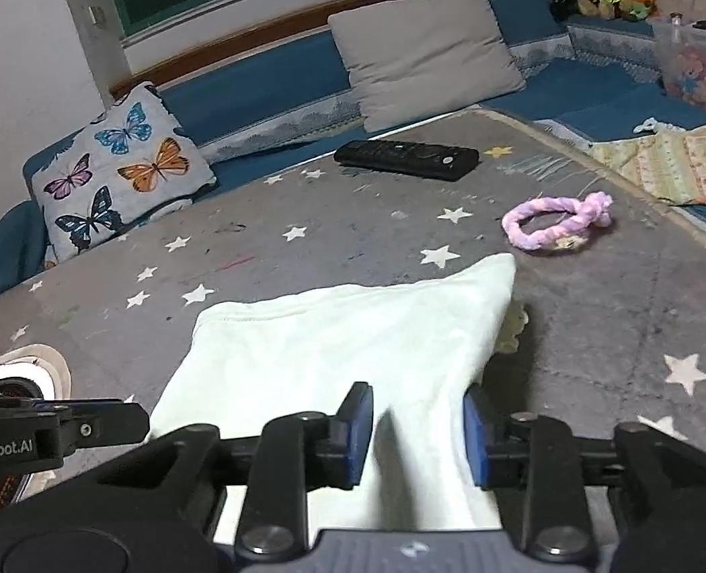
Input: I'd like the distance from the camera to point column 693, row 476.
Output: About 6.5 centimetres.
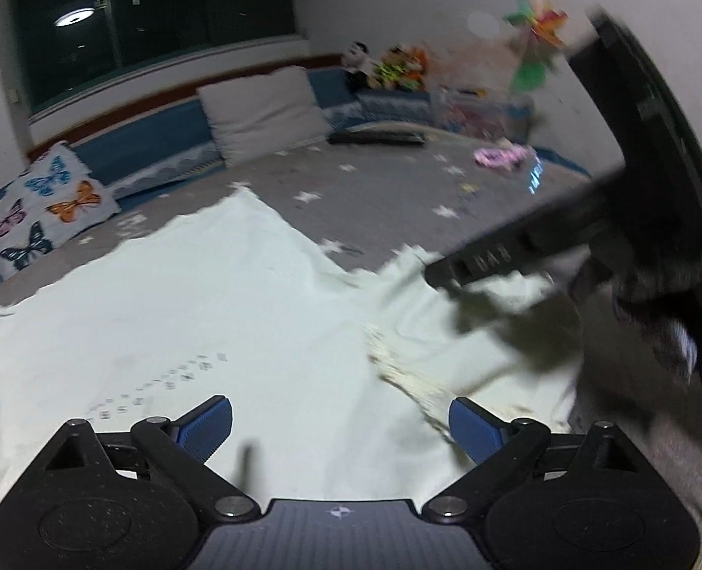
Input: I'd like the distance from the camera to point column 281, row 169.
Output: About 50.3 centimetres.
